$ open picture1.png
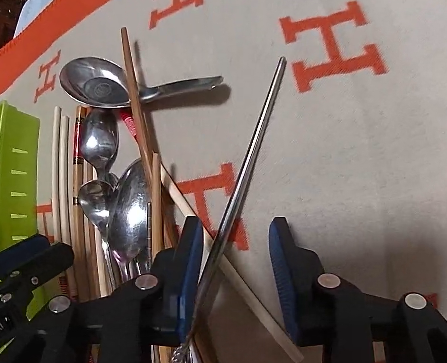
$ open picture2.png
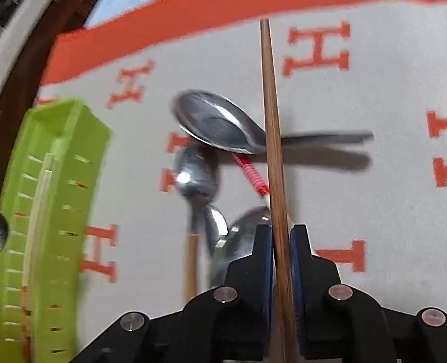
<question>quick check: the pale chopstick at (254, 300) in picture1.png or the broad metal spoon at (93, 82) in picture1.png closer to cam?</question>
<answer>the pale chopstick</answer>
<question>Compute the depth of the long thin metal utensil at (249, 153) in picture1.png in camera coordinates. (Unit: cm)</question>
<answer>roughly 14.2 centimeters</answer>
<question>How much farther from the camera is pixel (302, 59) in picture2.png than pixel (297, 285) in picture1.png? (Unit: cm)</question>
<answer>10.3 centimeters</answer>
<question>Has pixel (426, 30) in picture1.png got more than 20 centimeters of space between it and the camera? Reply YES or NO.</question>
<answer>NO</answer>
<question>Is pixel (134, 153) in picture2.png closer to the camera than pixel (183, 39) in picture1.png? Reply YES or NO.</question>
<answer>NO</answer>
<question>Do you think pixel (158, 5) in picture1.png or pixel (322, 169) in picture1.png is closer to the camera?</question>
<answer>pixel (322, 169) in picture1.png</answer>
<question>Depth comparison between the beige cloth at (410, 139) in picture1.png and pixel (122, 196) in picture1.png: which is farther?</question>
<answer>pixel (122, 196) in picture1.png</answer>
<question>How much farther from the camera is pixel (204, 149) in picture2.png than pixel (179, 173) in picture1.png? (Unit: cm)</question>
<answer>3.4 centimeters</answer>
